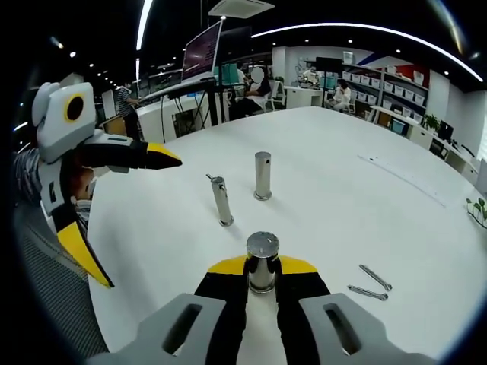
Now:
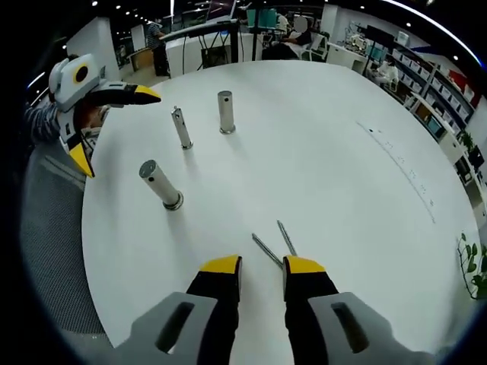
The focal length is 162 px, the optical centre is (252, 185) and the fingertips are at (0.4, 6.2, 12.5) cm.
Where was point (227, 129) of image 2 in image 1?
[264, 195]
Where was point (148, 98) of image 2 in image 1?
[164, 160]
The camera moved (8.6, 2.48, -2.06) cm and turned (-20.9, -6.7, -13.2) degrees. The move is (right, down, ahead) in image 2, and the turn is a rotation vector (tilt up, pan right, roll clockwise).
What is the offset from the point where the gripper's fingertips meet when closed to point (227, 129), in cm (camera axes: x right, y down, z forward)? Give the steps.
In image 1: (264, 195)
Lens distortion: small
With the camera's turn undone = (264, 195) rotated by (20.9, 6.7, 13.2) degrees = (289, 140)
Shift in x = 289 − 227 = 62 px
Pixels from centre = 289 − 252 = 37 px
Depth = (focal length × move right − pixels from centre × move ahead) ÷ shift = (162 × 8.6 − 37 × (-2.06)) ÷ 62 = (1393.2 − (-76.22)) ÷ 62 = 1469.42 ÷ 62 = 23.7 cm
Right of the camera ≈ -3.9 cm
Down from the camera ≈ -8.7 cm
Offset = (right, down, depth) − fingertips = (-3.9, -8.7, 23.7) − (0.4, 6.2, 12.5) = (-4.3, -14.9, 11.2) cm
If I closed now, would that point be between the fingertips? no
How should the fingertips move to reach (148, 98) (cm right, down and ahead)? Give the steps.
In image 1: (164, 160)
Lens distortion: too large to triangulate
Depth by eye ≈ 17.7 cm
Right of the camera ≈ -15.7 cm
Down from the camera ≈ -13.1 cm
Offset = (right, down, depth) − fingertips = (-15.7, -13.1, 17.7) − (0.4, 6.2, 12.5) = (-16.1, -19.3, 5.2) cm
If I closed now, would that point be between the fingertips? no
